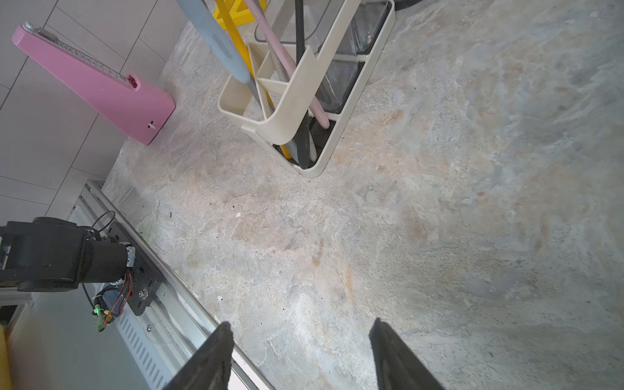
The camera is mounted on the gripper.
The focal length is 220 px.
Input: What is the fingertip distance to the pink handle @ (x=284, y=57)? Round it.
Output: 20 cm.
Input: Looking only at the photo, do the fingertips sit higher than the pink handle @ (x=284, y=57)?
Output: No.
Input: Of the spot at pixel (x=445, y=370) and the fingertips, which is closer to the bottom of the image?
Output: The spot at pixel (x=445, y=370).
